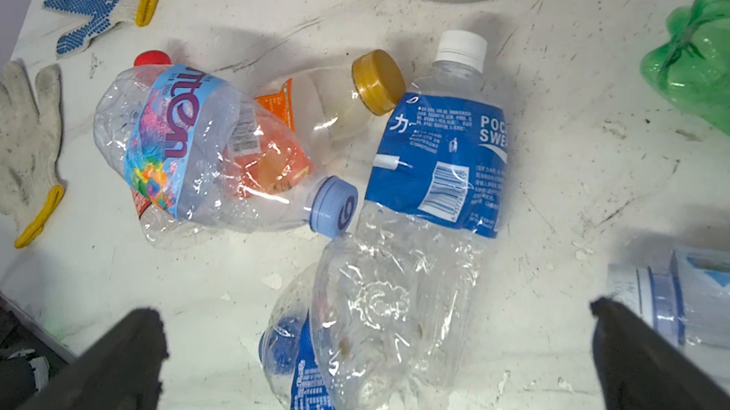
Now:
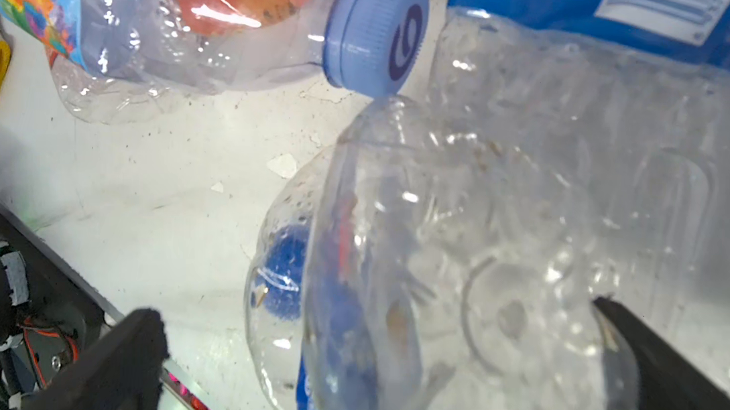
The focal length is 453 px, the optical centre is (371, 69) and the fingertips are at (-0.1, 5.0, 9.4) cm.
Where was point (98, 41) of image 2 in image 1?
[189, 202]
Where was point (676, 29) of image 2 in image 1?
[445, 216]
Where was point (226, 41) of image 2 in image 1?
[259, 206]
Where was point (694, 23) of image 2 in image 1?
[451, 213]
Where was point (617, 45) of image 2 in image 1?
[427, 221]
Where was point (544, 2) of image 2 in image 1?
[400, 201]
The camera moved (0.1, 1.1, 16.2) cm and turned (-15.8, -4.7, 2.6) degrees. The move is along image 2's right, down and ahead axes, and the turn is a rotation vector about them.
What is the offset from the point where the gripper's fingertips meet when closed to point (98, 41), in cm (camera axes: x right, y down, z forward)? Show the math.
In image 1: (189, 202)
Lens distortion: small
With the camera's turn undone = (189, 202) rotated by (15.8, 4.7, -2.6) degrees = (241, 78)
Shift in x = 241 - 98 = 143 px
Pixels from centre = 241 - 371 = -130 px
Depth = (focal length · move right - pixels from centre · move ahead) / shift = (453 · 0.1 - (-130) · 16.2) / 143 = (45.3 - (-2106)) / 143 = 2151.3 / 143 = 15.0 cm
Right of the camera = (x - centre x) · depth / focal length = (98 - 371) · 15.0 / 453 = -9.0 cm
Down from the camera = (y - centre y) · depth / focal length = (41 - 69) · 15.0 / 453 = -0.9 cm
Offset = (right, down, depth) - fingertips = (-9.0, -0.9, 15.0) - (-0.1, 5.0, 9.4) = (-8.9, -5.9, 5.6) cm
Between the fingers? no
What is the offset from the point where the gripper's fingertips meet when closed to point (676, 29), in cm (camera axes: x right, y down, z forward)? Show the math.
In image 1: (445, 216)
Lens distortion: small
With the camera's turn undone = (445, 216) rotated by (15.8, 4.7, -2.6) degrees = (483, 83)
Shift in x = 483 - 676 = -193 px
Pixels from centre = 483 - 371 = 112 px
Depth = (focal length · move right - pixels from centre · move ahead) / shift = (453 · 0.1 - 112 · 16.2) / (-193) = (45.3 - 1814.4) / (-193) = -1769.1 / (-193) = 9.2 cm
Right of the camera = (x - centre x) · depth / focal length = (676 - 371) · 9.2 / 453 = 6.2 cm
Down from the camera = (y - centre y) · depth / focal length = (29 - 69) · 9.2 / 453 = -0.8 cm
Offset = (right, down, depth) - fingertips = (6.2, -0.8, 9.2) - (-0.1, 5.0, 9.4) = (6.3, -5.8, -0.2) cm
Between the fingers? no
